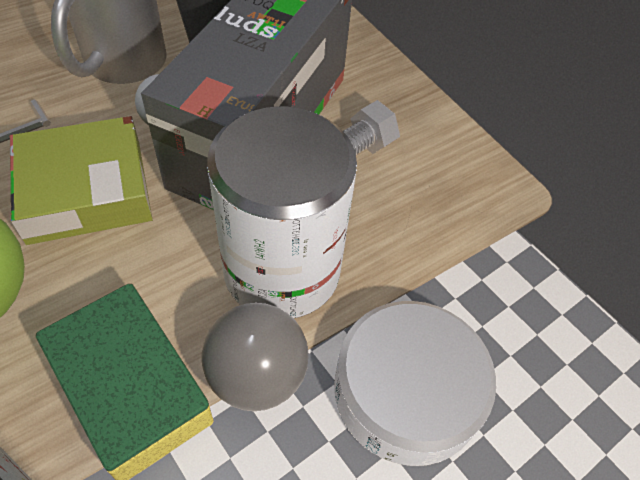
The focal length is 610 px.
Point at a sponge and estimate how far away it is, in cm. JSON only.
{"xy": [125, 382], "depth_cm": 30.8}
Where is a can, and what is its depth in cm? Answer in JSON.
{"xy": [282, 206], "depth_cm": 27.9}
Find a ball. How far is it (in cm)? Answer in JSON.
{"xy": [255, 357], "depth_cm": 29.6}
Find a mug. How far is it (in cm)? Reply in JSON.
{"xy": [110, 38], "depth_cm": 44.2}
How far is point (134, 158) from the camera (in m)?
0.397
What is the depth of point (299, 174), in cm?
29.0
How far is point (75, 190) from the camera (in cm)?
38.0
